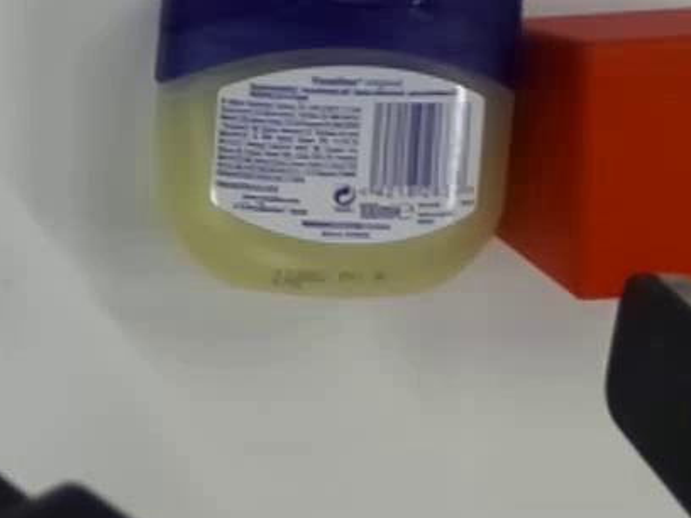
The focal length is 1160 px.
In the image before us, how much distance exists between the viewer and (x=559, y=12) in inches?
10.71

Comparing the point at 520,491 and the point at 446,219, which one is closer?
the point at 446,219

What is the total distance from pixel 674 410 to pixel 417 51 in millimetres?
89

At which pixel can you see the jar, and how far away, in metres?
(342, 136), 0.224 metres

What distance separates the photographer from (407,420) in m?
0.293

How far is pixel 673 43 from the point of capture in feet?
0.742

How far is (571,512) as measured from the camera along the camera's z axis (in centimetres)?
30.8

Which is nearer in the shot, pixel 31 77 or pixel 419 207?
pixel 419 207

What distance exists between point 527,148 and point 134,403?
4.26 inches

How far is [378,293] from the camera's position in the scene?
241 mm

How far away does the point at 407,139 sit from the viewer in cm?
22.7

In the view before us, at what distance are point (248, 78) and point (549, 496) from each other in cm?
14.1

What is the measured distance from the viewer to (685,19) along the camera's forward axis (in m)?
0.255

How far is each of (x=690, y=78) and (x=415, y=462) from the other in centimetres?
11.6

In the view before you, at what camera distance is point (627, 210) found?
0.232 m

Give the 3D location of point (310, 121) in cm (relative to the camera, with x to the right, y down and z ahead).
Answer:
(-0.7, -2.6, 22.3)

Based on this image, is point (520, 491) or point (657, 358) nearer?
point (657, 358)

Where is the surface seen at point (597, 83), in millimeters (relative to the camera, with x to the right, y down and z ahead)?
(44, -32, 224)
